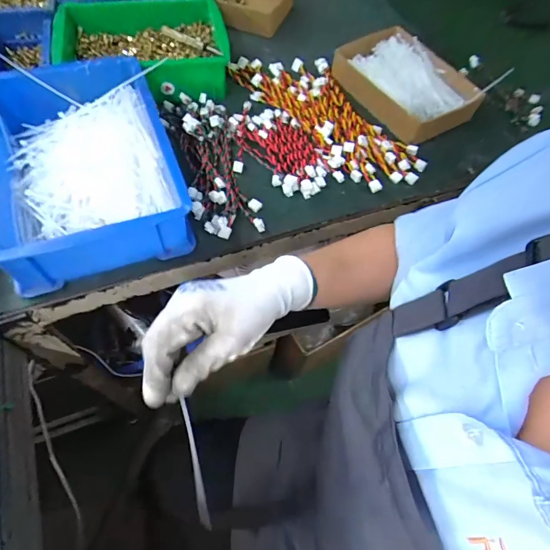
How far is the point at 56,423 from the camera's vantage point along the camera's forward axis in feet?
2.966

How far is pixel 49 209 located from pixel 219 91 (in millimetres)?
324

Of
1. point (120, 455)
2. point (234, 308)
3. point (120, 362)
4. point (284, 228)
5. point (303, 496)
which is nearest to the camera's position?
point (234, 308)

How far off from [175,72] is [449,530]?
624 millimetres

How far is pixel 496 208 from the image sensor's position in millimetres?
258

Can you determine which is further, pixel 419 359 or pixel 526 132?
pixel 526 132

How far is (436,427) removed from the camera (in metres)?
0.231

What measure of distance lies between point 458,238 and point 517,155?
0.076 metres

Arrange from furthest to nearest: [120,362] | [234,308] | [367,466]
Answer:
[120,362], [234,308], [367,466]

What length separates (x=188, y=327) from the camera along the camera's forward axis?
0.287 m

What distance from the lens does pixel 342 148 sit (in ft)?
1.793

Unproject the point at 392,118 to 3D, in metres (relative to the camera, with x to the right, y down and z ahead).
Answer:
(0.193, -0.259, 0.627)

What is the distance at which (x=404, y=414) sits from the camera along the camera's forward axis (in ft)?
0.829

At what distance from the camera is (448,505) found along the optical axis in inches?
8.33

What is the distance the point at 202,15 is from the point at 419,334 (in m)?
0.632

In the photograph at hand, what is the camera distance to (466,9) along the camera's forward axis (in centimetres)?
93.1

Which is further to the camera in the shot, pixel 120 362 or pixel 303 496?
pixel 120 362

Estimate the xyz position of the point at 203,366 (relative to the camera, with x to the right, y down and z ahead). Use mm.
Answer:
(-56, 71, 296)

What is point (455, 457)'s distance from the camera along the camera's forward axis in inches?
8.60

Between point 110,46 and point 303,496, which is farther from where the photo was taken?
point 110,46

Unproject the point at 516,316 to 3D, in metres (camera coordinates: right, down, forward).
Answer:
(0.118, 0.021, 0.186)

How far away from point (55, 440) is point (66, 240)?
735mm

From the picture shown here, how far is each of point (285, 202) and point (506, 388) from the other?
0.377m
